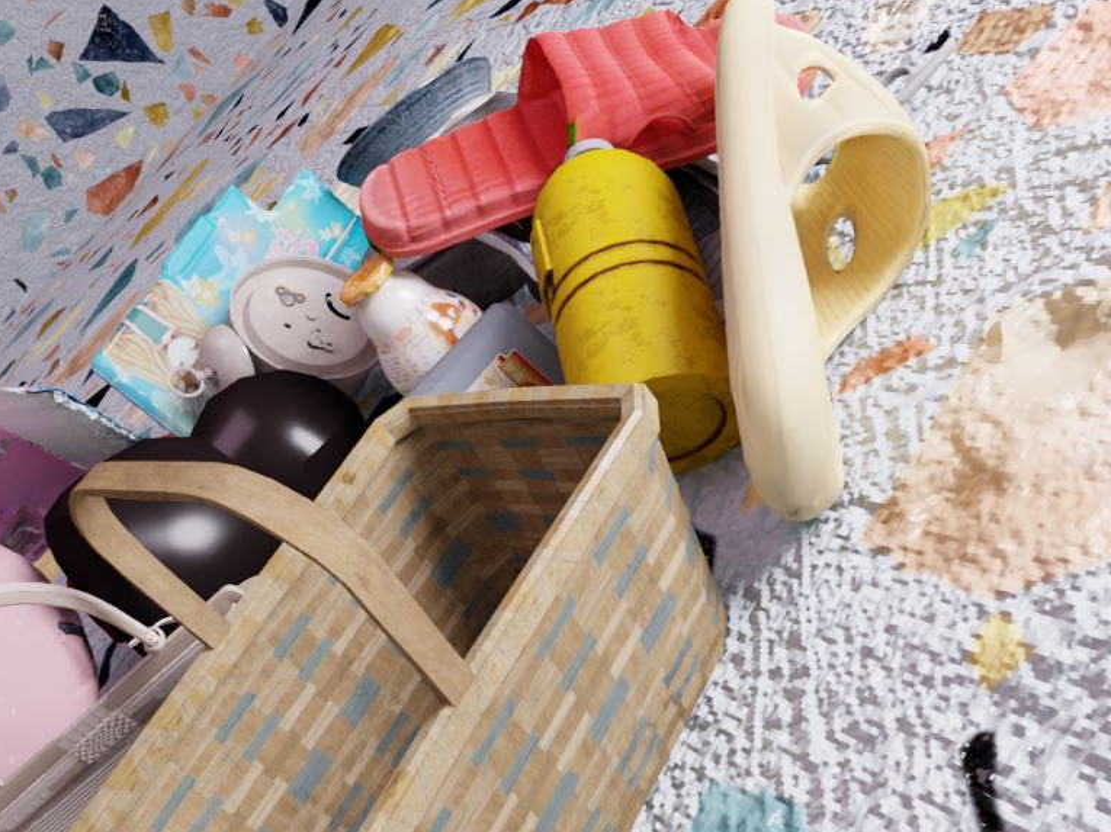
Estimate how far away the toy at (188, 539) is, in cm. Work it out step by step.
Edges: (70, 582), (361, 411)
Actual size ≈ 18.9 cm
Size in the image = √((361 - 70)² + (582 - 411)²) = 338 px
Focal length ≈ 1330 px
Distance from the camera = focal length · actual size / size in the image = 1330 · 18.9 / 338 = 74.4 cm
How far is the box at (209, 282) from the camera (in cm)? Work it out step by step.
Edges: (119, 392), (328, 187)
Actual size ≈ 20.3 cm
Size in the image = √((328 - 119)² + (392 - 187)²) = 293 px
Distance from the camera = focal length · actual size / size in the image = 1330 · 20.3 / 293 = 92.1 cm
